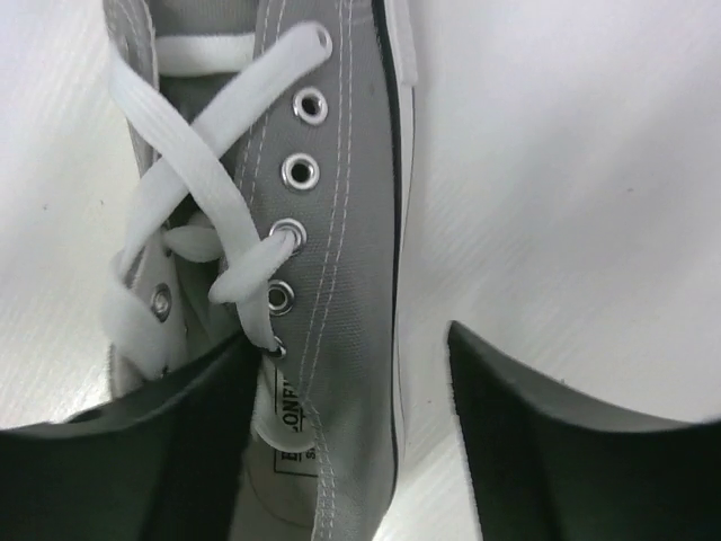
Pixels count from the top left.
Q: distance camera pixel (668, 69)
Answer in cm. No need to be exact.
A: 14 cm
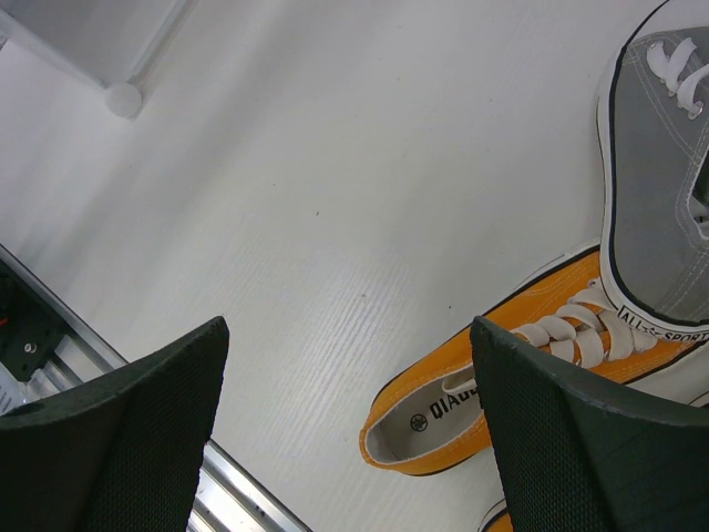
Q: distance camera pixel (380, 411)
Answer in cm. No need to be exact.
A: 26 cm
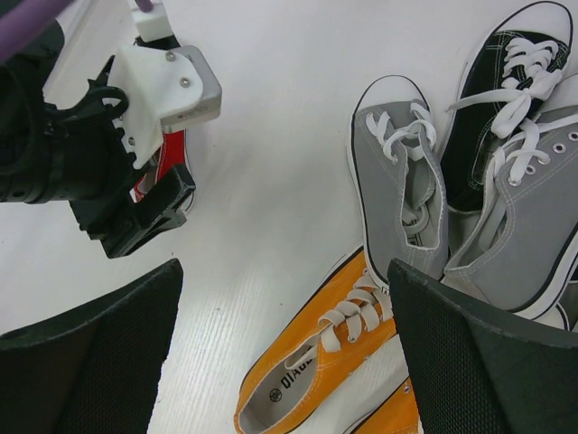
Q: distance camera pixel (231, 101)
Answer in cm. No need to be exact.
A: 44 cm
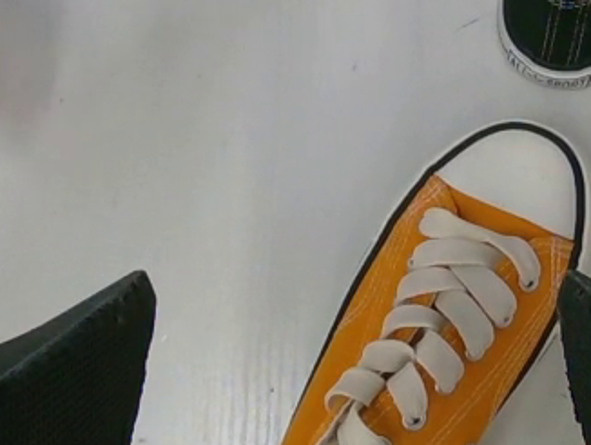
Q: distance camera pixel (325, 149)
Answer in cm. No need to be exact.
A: 35 cm
